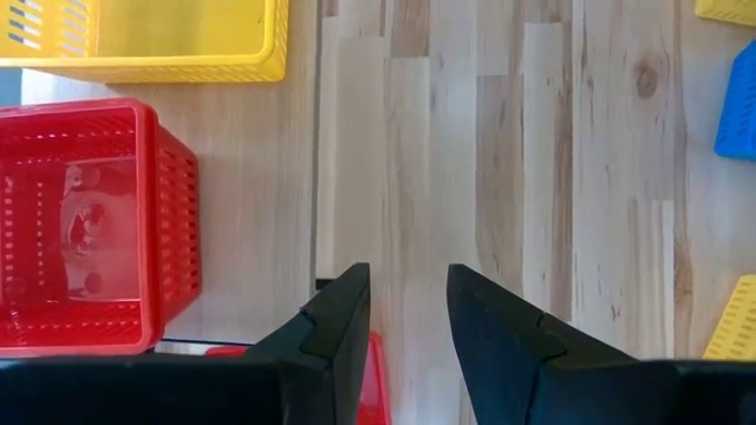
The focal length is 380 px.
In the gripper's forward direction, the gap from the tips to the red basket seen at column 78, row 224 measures 0.120 m.
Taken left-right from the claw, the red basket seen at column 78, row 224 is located 0.197 m left.
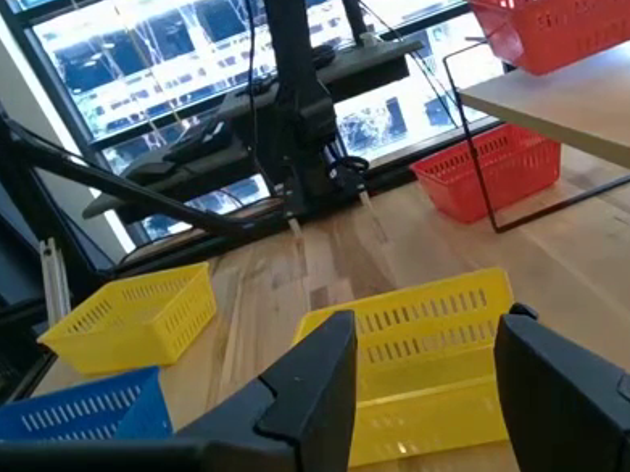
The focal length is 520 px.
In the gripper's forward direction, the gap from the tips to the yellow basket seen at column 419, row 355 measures 0.242 m.
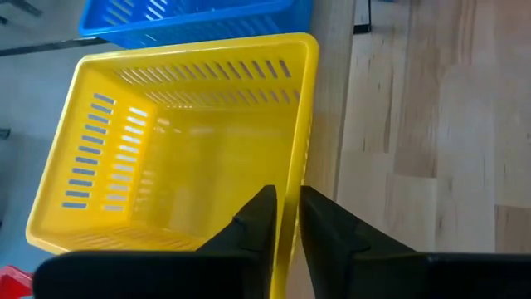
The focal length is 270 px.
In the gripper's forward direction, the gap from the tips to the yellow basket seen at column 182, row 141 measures 0.090 m.
